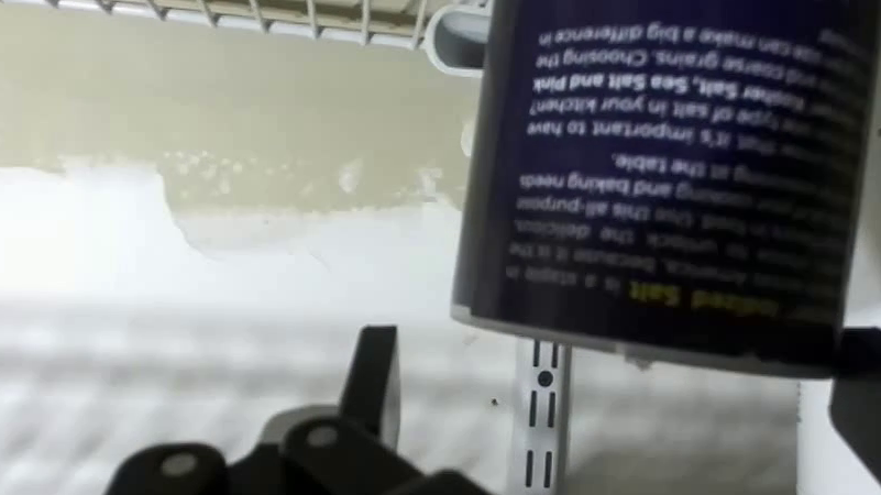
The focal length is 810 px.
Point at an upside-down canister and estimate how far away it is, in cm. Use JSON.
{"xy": [681, 116], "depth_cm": 13.3}
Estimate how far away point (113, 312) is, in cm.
41.9
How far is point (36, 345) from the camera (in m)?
0.412
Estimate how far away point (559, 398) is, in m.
0.436
